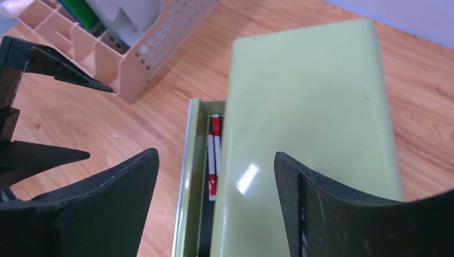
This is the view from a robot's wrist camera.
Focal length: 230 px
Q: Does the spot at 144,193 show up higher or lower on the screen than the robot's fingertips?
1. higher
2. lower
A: 2
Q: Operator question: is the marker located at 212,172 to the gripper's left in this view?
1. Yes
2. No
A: 1
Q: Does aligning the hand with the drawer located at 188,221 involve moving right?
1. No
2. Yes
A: 1
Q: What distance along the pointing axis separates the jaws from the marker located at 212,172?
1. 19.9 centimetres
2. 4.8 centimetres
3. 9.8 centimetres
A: 3
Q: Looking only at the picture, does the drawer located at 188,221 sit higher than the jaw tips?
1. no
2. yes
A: 1
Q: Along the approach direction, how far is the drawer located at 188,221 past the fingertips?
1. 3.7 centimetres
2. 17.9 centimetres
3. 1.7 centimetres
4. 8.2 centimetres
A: 3
